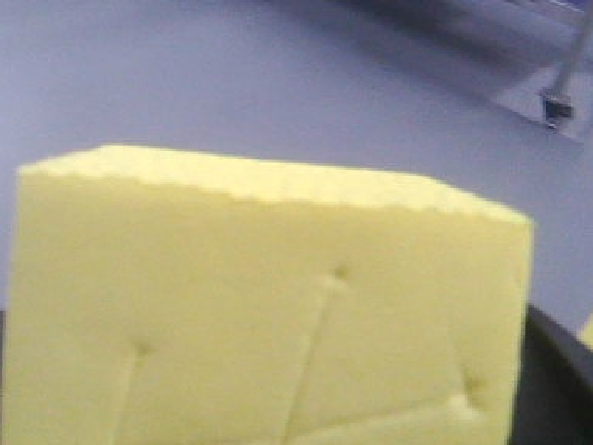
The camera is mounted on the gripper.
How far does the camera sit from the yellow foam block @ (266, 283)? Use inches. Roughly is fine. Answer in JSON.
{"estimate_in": 3}
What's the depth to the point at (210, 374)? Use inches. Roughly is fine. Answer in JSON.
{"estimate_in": 3}
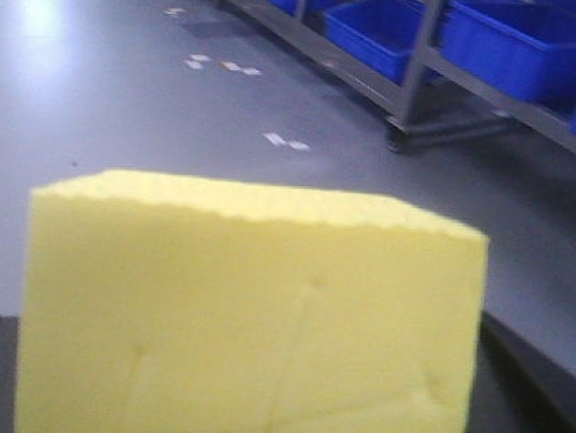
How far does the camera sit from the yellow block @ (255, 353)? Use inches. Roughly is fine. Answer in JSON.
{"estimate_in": 3}
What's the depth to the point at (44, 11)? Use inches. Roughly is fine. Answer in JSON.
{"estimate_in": 110}
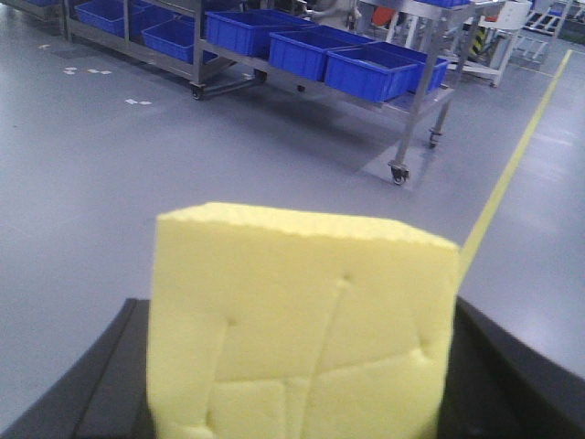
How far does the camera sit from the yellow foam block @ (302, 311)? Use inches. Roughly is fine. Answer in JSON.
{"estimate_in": 3}
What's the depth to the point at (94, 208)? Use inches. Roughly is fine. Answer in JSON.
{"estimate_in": 71}
